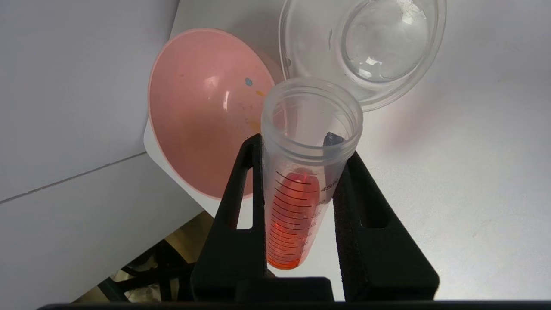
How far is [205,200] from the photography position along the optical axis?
15.45 inches

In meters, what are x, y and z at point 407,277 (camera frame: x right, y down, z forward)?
(0.032, 0.029, 0.065)

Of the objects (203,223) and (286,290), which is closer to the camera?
(286,290)

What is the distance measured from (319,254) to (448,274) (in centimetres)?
12.9

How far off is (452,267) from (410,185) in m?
0.087

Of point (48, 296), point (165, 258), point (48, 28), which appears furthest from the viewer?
point (165, 258)

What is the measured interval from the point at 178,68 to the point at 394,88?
19.9 cm

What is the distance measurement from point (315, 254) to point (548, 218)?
0.690 feet

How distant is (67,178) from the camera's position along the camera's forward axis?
344mm

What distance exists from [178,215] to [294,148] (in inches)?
29.37

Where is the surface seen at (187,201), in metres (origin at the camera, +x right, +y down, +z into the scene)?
(-0.229, 0.130, 0.747)

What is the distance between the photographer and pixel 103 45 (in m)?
0.270

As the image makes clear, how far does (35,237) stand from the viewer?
1.192 feet

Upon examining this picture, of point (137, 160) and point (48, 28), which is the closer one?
point (48, 28)

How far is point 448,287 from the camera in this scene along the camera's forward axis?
0.262 m

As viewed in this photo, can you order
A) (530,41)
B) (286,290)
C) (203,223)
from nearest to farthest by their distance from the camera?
(286,290)
(530,41)
(203,223)

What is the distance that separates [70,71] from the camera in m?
0.261

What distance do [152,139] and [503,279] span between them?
1.411 ft

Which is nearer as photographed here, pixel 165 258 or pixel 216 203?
pixel 216 203

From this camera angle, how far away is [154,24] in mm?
303

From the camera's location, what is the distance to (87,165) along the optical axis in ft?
1.173

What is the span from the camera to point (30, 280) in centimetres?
41.1

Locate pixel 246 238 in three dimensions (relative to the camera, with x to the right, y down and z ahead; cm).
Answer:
(-0.7, 2.4, 7.7)
